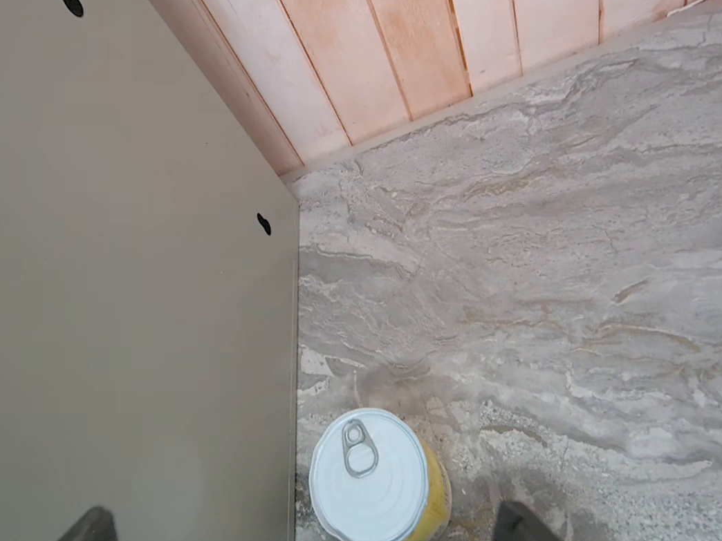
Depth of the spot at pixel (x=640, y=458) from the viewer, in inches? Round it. 12 in
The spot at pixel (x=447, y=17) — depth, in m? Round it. 0.45 m
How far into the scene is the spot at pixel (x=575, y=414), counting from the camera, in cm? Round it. 32 cm
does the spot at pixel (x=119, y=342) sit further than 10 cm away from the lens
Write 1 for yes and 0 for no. 1
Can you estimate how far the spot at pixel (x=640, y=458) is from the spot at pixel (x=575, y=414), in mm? 38 mm
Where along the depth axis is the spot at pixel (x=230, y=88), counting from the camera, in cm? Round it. 48 cm
